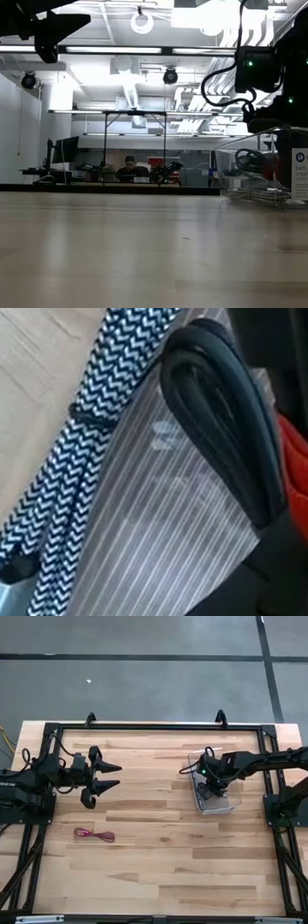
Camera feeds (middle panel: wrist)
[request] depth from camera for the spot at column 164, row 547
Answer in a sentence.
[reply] From the lens, the spot at column 164, row 547 is about 14.7 cm away.
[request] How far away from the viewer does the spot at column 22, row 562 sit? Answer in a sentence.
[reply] Along the camera's viewing axis, the spot at column 22, row 562 is 15.1 cm out.
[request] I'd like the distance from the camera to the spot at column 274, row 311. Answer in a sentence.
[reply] From the look of it, the spot at column 274, row 311 is 6.5 cm from the camera.
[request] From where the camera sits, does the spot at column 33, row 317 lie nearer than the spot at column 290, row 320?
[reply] no
